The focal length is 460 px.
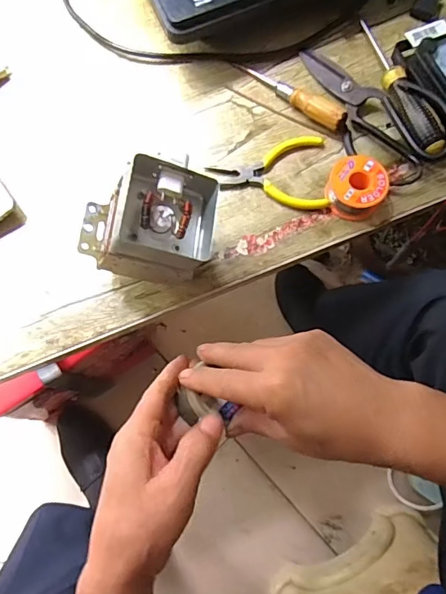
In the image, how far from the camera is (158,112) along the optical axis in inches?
19.80

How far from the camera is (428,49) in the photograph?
0.459m

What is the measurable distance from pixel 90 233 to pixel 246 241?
0.145 metres

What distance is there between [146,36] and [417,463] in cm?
50.8

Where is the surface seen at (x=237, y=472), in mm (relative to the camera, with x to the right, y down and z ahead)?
(26, 318, 840)

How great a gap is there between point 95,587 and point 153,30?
53.9cm

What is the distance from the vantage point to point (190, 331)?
0.908 metres

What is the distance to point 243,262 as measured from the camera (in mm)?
443

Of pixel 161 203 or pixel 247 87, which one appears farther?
pixel 247 87

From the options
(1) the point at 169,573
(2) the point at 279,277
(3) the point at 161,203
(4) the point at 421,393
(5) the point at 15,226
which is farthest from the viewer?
(2) the point at 279,277

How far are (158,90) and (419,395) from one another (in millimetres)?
406

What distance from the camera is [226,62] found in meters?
0.517

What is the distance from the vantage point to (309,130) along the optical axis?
481mm

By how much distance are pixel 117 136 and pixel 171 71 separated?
9.9cm

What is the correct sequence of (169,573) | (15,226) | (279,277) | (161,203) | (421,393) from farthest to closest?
1. (279,277)
2. (169,573)
3. (15,226)
4. (161,203)
5. (421,393)

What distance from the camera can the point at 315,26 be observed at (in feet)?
1.690

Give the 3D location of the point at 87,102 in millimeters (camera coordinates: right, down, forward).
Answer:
(-148, -213, 509)

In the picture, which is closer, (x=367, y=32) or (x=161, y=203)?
(x=161, y=203)

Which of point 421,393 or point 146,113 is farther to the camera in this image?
point 146,113

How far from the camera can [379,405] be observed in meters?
0.307

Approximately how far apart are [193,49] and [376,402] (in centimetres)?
42.9

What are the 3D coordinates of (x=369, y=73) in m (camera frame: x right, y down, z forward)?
(0.157, -0.240, 0.499)

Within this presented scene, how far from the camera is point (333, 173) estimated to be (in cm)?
43.7
